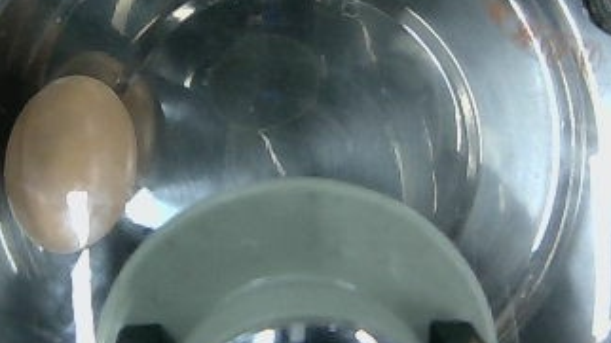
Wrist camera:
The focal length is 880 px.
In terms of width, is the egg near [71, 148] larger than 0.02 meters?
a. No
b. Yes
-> b. Yes
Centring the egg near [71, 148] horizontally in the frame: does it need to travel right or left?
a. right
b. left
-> a. right
